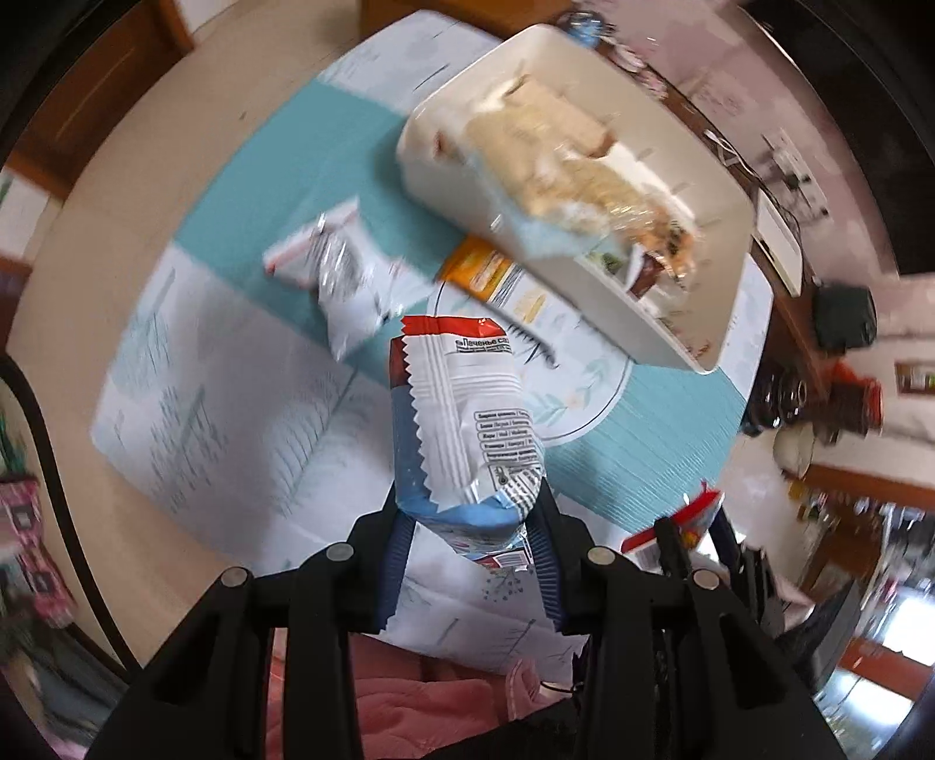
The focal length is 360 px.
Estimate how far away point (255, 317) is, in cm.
24.5
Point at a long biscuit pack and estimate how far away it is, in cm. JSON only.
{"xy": [462, 421], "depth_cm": 9.0}
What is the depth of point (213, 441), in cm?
24.1
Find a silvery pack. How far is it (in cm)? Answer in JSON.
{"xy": [345, 275], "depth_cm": 21.2}
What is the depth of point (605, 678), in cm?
4.2
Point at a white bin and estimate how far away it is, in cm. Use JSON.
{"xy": [445, 193], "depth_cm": 21.9}
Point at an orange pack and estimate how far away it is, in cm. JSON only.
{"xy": [485, 272], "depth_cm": 26.3}
